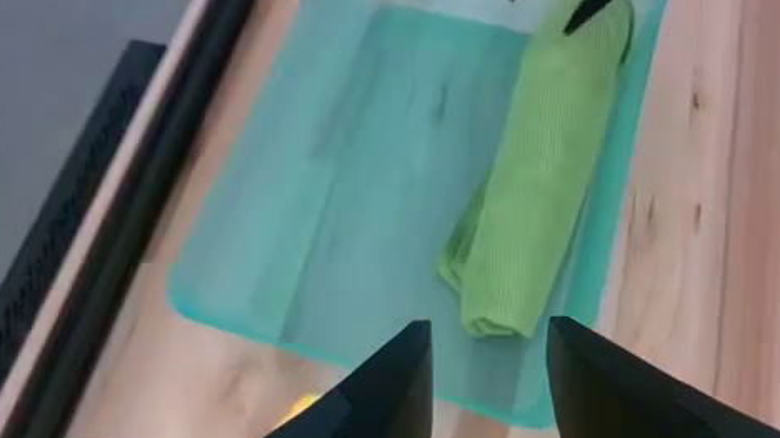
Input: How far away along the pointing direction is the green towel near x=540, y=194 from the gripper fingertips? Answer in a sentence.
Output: Only counting the approach direction, the green towel is forward of the fingertip plane by 0.160 metres.
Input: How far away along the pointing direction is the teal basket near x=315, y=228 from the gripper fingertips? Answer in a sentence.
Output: Only counting the approach direction, the teal basket is forward of the fingertip plane by 0.202 metres.
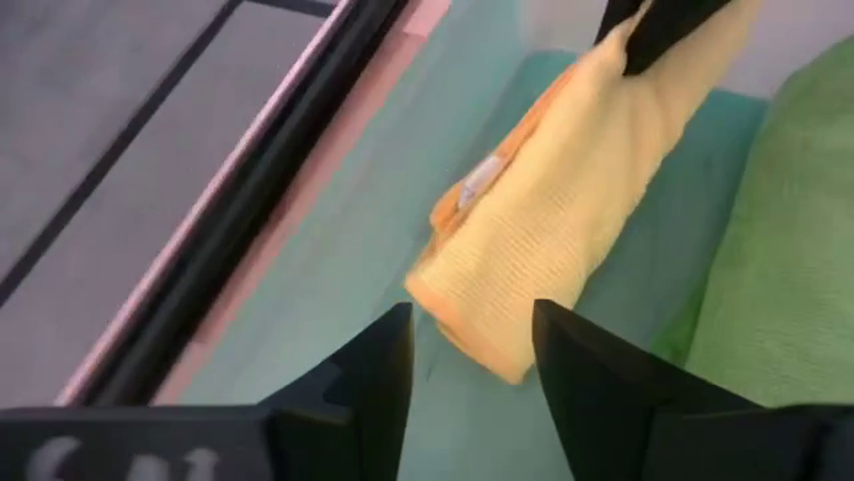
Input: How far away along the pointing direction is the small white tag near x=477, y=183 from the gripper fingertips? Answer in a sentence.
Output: Only counting the approach direction, the small white tag near x=477, y=183 is forward of the fingertip plane by 0.045 metres.
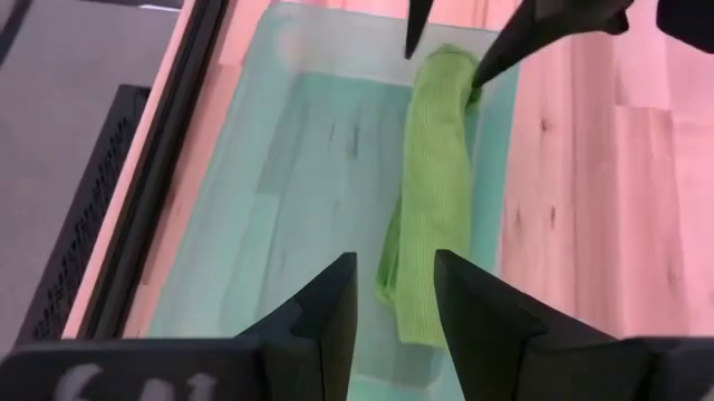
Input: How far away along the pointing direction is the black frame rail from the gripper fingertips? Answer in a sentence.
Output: Only counting the approach direction, the black frame rail is forward of the fingertip plane by 0.193 metres.
